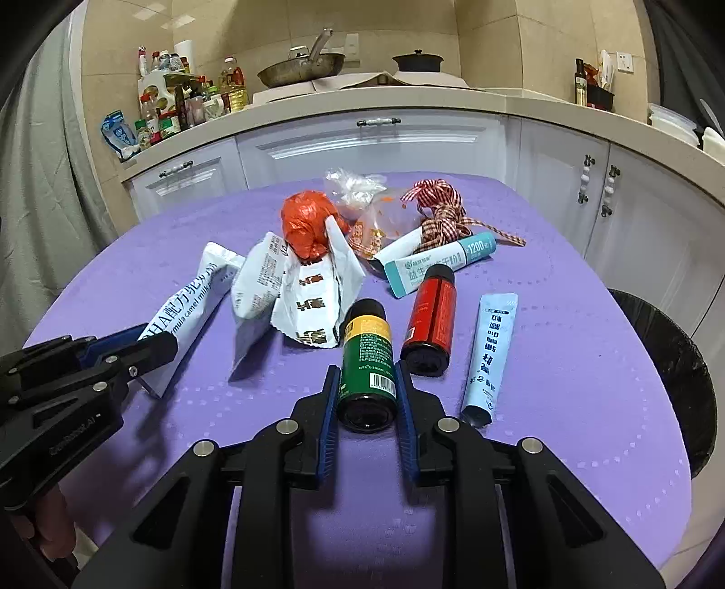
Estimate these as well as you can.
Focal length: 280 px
- Distance of pixel 162,396 from the lens?
(A) 0.059 metres (B) 0.128 metres
- (B) 0.128 metres
- If I drew a straight line from pixel 162,396 to pixel 220,415, how long would it be?
(A) 0.049 metres (B) 0.027 metres
- (A) 0.049 metres
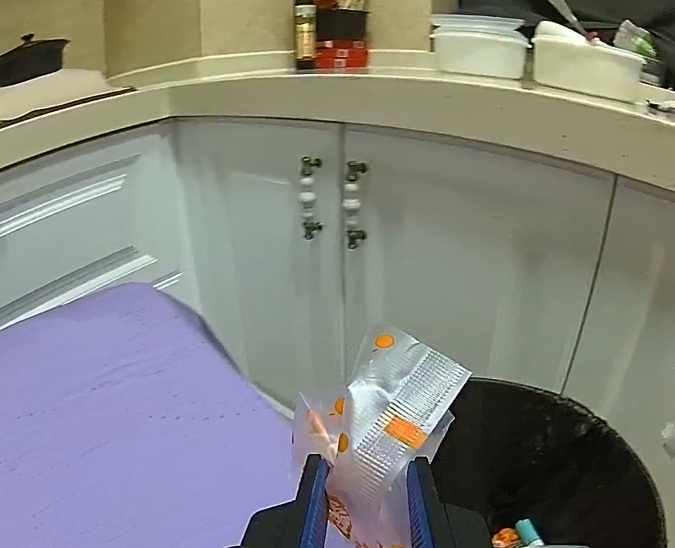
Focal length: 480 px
- Distance of pixel 414,444 from the lens?
(A) 0.058 metres (B) 0.162 metres (C) 0.082 metres (D) 0.115 metres
- (D) 0.115 metres
- If I drew a straight line from pixel 568,301 to pixel 648,482, how long would it be?
(A) 0.425 metres (B) 0.768 metres (C) 0.235 metres
- (C) 0.235 metres
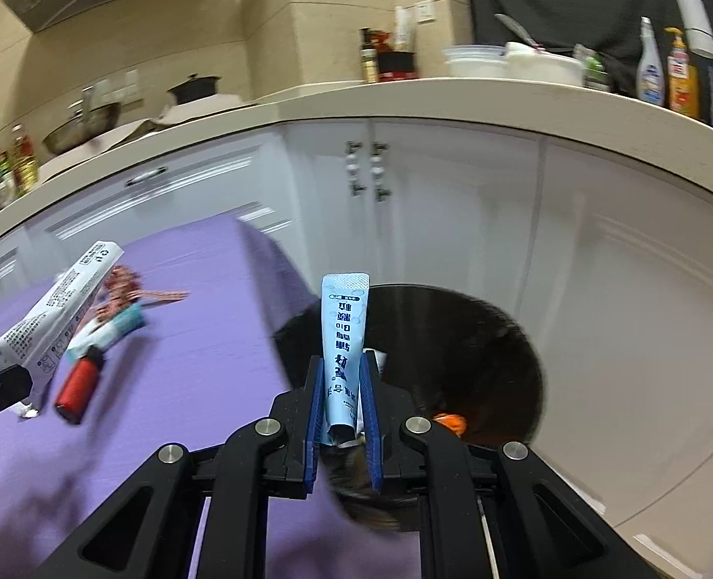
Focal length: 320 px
- Distance of pixel 315,291 from the lens?
(A) 2.378 metres (B) 1.141 metres
- (B) 1.141 metres
- If I drew a straight line from pixel 99,233 to pixel 217,457, how long would it be?
(A) 0.877 metres (B) 0.441 metres
- (A) 0.877 metres
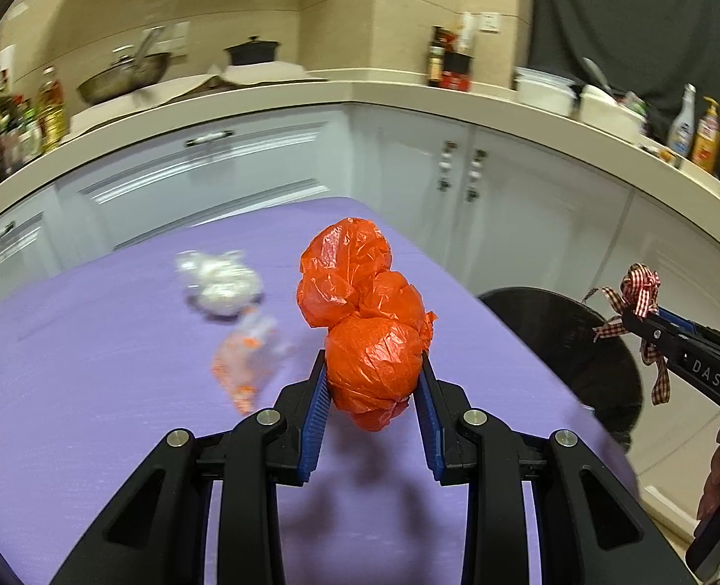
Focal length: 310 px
- Distance of pixel 597,352 from the lens?
(A) 0.207 metres (B) 0.351 metres
- (B) 0.351 metres
- If I drew a straight line from pixel 265,343 to pixel 568,334, how long would it be?
(A) 0.245 metres (B) 0.440 metres
- (B) 0.440 metres
